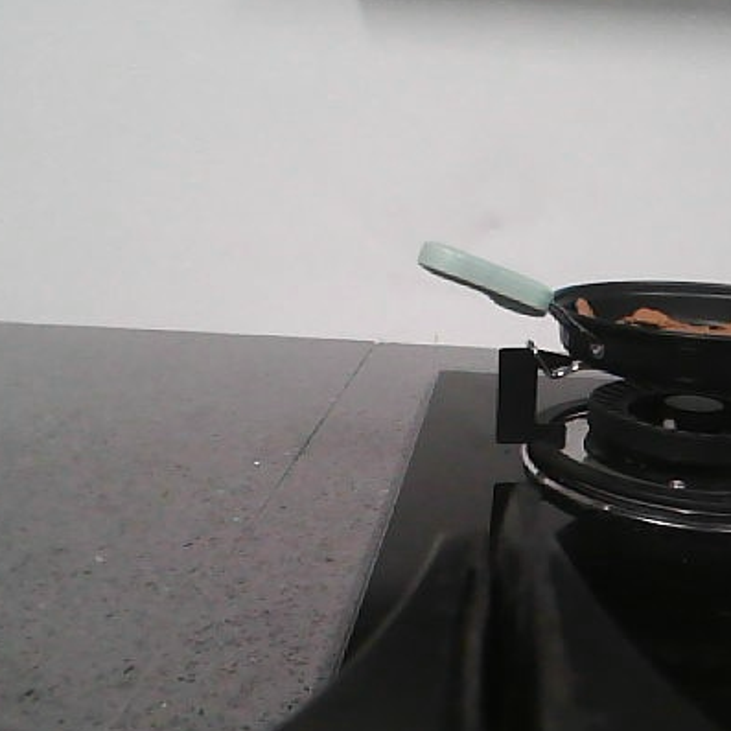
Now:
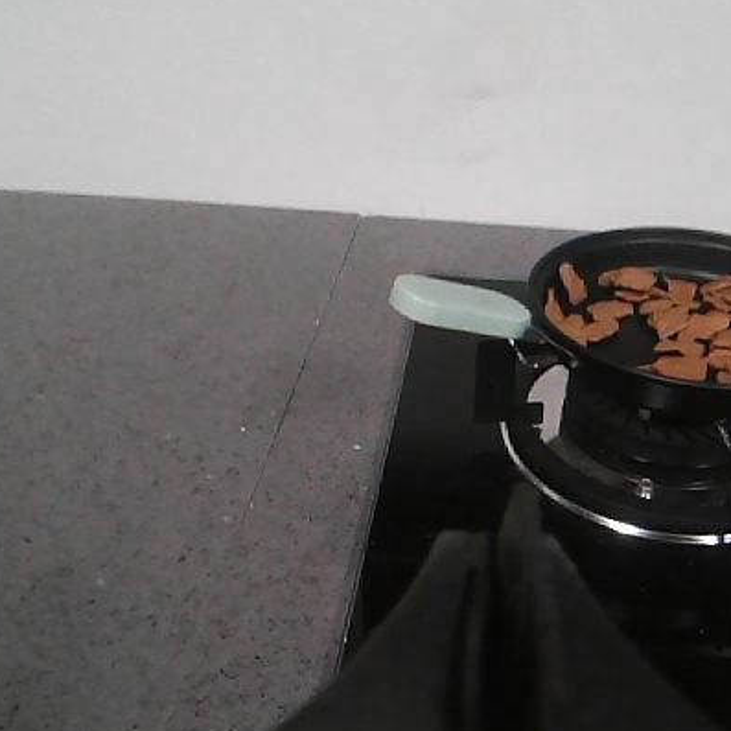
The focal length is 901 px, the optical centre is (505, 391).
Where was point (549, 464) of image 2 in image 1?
[572, 470]
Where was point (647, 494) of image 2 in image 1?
[679, 491]
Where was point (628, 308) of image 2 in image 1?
hidden
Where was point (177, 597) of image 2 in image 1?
[181, 570]
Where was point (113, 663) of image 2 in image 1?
[107, 614]
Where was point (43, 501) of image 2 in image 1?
[44, 505]
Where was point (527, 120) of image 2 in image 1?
[534, 248]
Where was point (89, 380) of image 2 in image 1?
[101, 431]
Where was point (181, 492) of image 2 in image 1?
[190, 500]
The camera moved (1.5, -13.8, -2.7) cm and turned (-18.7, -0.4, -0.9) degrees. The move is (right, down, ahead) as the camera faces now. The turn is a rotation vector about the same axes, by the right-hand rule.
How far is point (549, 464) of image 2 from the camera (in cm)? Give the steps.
In image 1: (572, 470)
Lens distortion: small
With the camera's turn undone = (572, 470) rotated by (18.7, 0.4, 0.9) degrees = (581, 173)
Parallax in y = 173 − 464 = -291 px
Pixels from centre = 173 − 391 = -218 px
Depth = (focal length × move down − pixels from centre × move ahead) / parallax = (901 × (-13.8) − (-218) × (-2.7)) / (-291) = (-12433.8 − 588.6) / (-291) = -13022.4 / (-291) = 44.8 cm
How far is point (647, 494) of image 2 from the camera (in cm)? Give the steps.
In image 1: (679, 491)
Lens distortion: small
With the camera's turn undone = (679, 491) rotated by (18.7, 0.4, 0.9) degrees = (689, 196)
Parallax in y = 196 − 494 = -298 px
Pixels from centre = 196 − 391 = -195 px
Depth = (focal length × move down − pixels from centre × move ahead) / parallax = (901 × (-13.8) − (-195) × (-2.7)) / (-298) = (-12433.8 − 526.5) / (-298) = -12960.3 / (-298) = 43.5 cm
